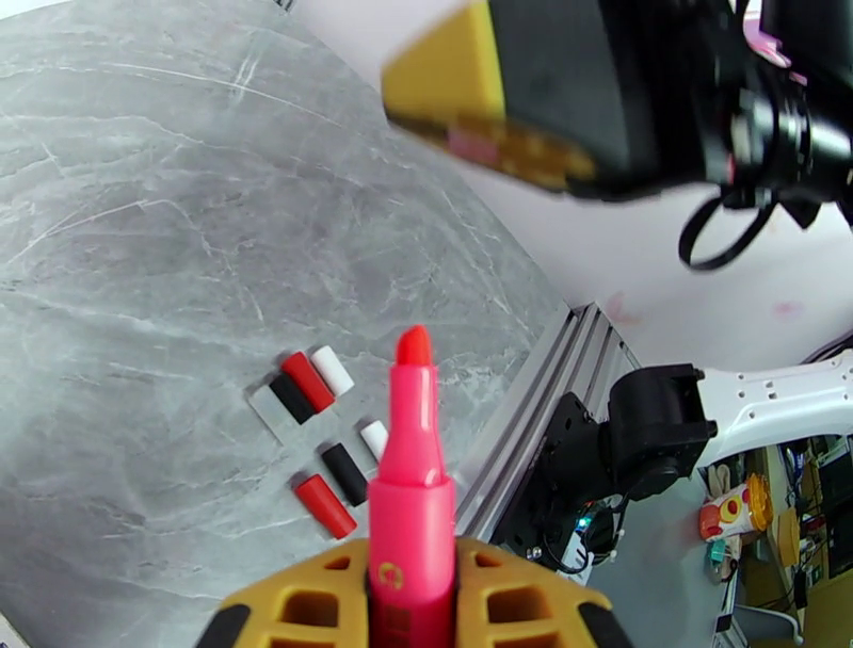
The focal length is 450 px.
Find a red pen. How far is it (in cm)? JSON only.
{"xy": [409, 496], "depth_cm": 6.3}
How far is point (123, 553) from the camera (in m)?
0.163
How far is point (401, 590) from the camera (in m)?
0.060
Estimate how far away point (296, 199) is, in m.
0.353
